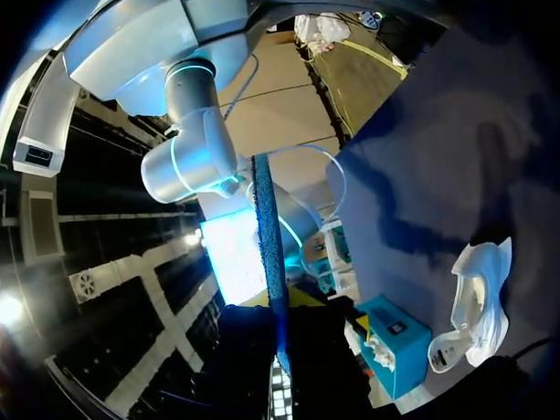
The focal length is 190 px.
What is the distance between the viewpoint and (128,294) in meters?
3.448

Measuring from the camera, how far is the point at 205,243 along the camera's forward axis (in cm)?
171.2

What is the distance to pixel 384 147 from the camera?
445mm

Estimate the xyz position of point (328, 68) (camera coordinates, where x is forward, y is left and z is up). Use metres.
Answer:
(1.773, -0.560, 1.674)

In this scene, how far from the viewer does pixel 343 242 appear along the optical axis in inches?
77.07

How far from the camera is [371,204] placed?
2.052ft

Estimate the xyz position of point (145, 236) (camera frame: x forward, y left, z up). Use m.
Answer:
(4.689, 3.980, -0.786)

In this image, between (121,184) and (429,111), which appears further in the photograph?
(121,184)

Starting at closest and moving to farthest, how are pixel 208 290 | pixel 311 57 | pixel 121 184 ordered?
pixel 311 57 < pixel 121 184 < pixel 208 290

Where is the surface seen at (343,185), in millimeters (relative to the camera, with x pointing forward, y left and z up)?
(837, -284, 110)

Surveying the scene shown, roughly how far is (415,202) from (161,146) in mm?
572

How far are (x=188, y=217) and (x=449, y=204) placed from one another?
7522 mm

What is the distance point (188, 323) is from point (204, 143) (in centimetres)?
685.3

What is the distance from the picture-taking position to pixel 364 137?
1.706ft

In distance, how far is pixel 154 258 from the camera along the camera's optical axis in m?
4.793

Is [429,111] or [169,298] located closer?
[429,111]

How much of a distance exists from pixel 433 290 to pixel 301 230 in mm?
397

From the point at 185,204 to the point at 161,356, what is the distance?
539.9 centimetres

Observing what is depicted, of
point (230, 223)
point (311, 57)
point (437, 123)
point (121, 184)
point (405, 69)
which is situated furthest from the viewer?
point (121, 184)

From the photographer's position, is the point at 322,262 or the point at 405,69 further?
the point at 322,262

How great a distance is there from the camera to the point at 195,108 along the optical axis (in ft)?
0.990

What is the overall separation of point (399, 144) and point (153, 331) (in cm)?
613.1

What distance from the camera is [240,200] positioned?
2091mm
